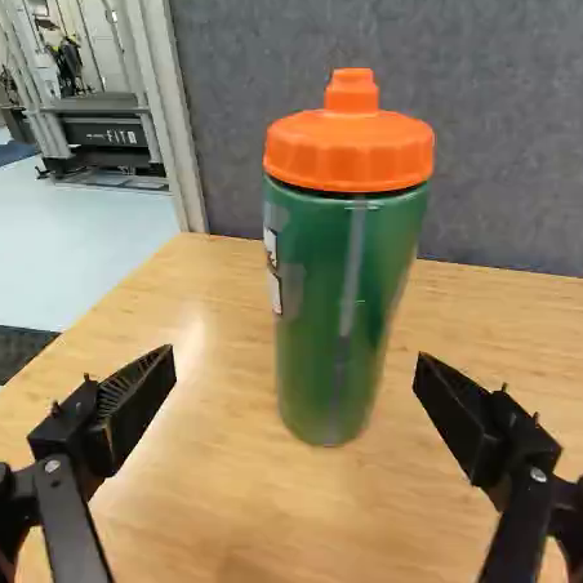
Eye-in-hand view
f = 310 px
> Is the breadth of the green bottle smaller than 3 centimetres? Return a boolean.
False
> what length is the green bottle
In cm, please. Round it.
22 centimetres.
